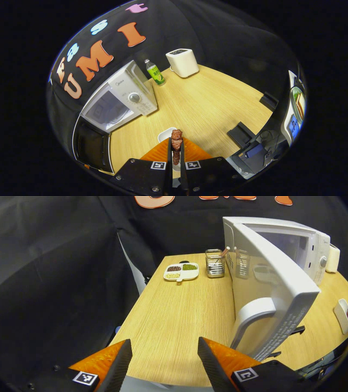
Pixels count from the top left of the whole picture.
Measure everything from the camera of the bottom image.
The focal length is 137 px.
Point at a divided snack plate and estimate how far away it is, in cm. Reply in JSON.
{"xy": [181, 271], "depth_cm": 63.2}
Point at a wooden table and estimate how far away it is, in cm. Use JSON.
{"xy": [181, 315], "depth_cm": 40.5}
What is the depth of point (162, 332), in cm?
35.9
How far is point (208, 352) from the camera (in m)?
0.10
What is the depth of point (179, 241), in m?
0.90
